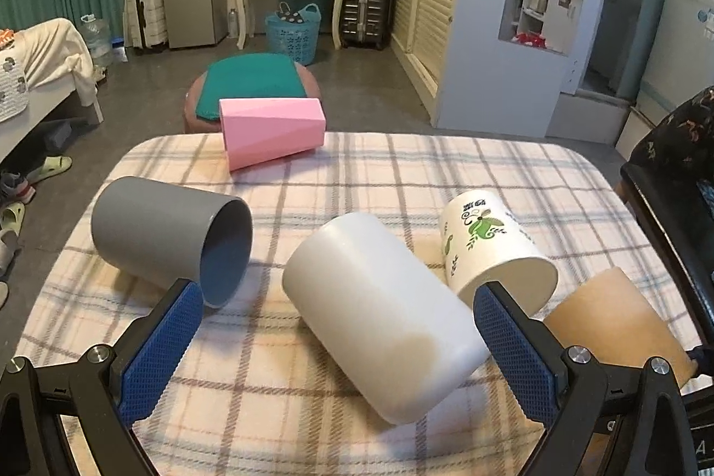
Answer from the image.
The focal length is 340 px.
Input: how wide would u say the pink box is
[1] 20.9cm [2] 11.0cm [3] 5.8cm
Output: [3]
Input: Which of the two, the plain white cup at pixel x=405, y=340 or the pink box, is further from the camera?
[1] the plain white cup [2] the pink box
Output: [2]
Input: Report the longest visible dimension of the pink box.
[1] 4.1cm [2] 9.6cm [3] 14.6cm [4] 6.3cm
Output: [2]
